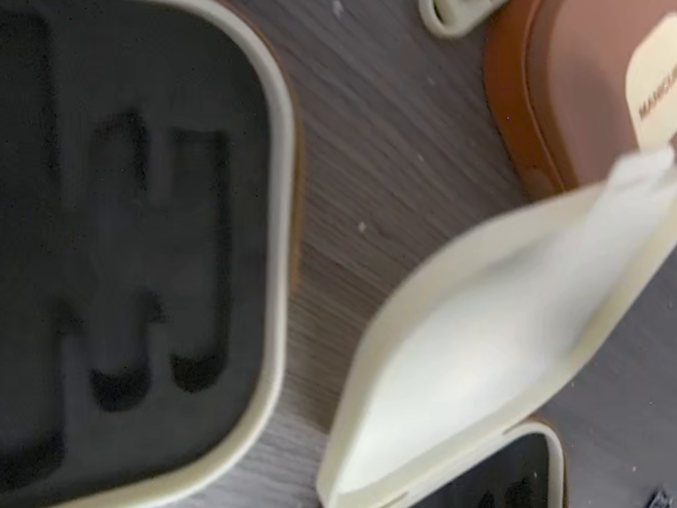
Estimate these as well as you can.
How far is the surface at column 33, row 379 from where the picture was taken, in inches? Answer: 5.2
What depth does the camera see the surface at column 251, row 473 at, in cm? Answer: 17.5
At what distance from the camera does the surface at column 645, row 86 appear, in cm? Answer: 19.0
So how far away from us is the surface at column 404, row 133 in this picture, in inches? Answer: 7.0
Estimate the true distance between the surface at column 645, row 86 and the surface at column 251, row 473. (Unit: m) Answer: 0.172
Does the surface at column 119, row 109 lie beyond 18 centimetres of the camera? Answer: no
